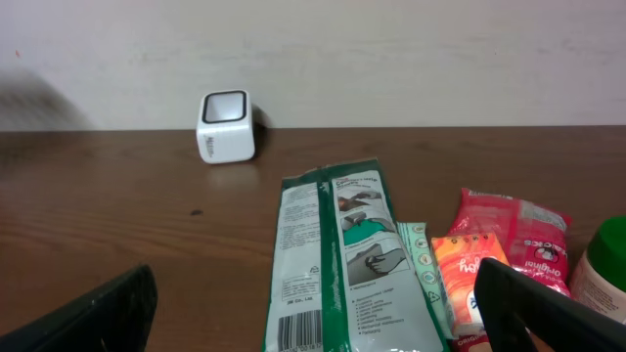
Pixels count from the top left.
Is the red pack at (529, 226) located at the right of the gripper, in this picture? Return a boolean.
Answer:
True
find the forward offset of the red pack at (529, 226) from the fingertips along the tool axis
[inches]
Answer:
6.9in.
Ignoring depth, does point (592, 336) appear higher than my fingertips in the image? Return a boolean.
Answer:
False.
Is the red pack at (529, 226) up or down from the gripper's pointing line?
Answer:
Down.
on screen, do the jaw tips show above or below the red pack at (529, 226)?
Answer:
Below.
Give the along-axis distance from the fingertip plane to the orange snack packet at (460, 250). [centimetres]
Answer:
13.7cm.
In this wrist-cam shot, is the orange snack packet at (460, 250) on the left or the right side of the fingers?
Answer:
Right.
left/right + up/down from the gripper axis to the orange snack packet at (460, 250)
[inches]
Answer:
Right by 4.8in, down by 3.6in.
